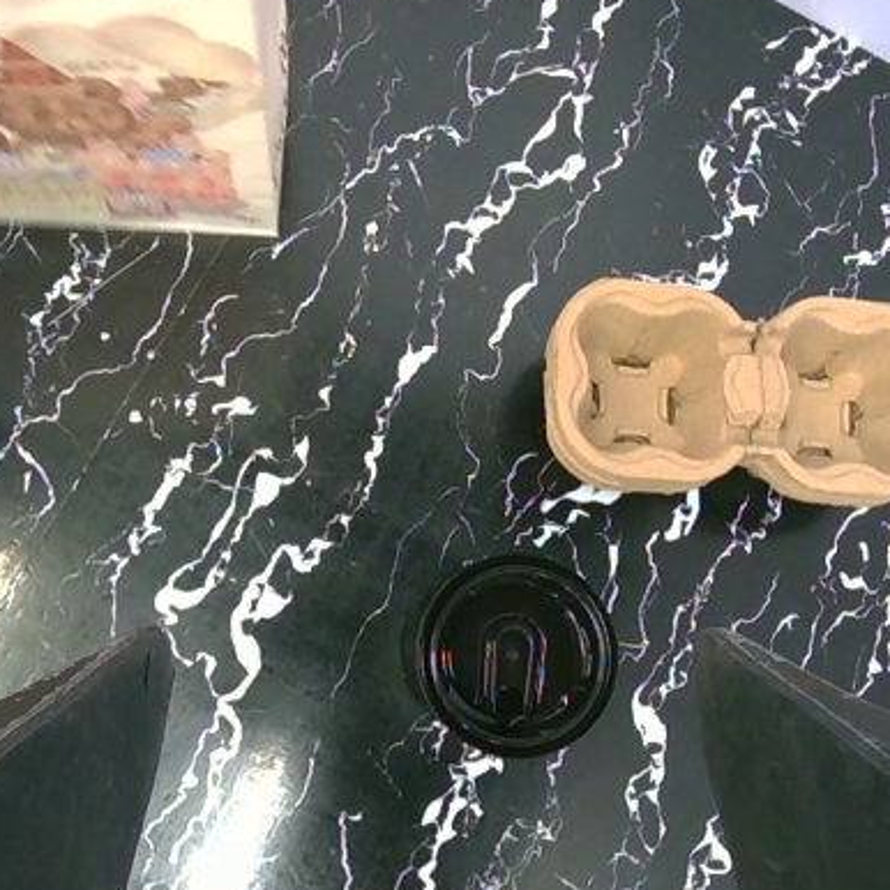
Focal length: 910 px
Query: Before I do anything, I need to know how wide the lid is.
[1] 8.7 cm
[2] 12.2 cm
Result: 1
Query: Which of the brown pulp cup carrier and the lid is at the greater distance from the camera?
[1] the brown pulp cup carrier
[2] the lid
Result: 1
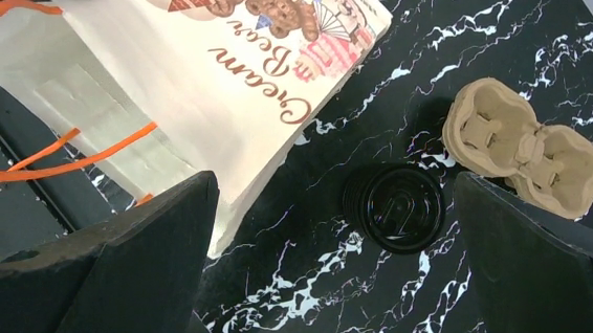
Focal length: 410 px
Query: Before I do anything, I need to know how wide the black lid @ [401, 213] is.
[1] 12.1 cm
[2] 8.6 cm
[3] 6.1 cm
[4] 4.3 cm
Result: 2
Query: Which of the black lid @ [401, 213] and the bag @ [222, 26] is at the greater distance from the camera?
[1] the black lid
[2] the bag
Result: 1
